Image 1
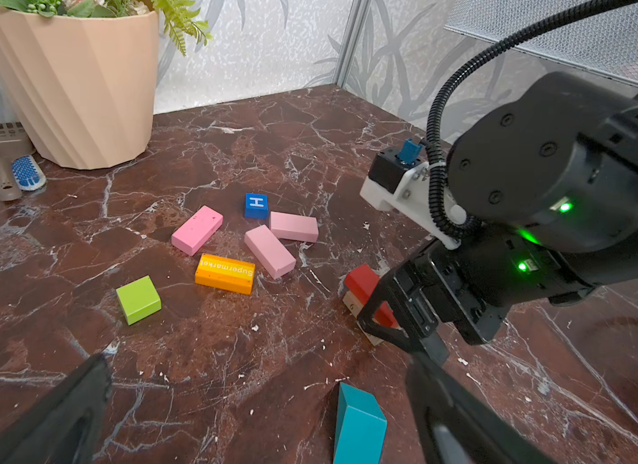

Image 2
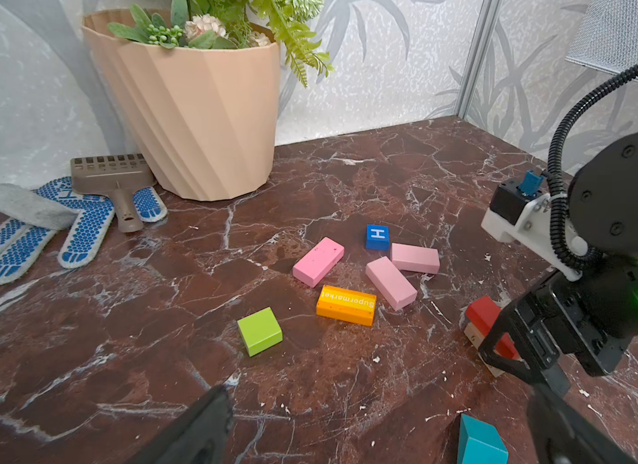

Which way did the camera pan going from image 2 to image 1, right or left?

right

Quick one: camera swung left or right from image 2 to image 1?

right

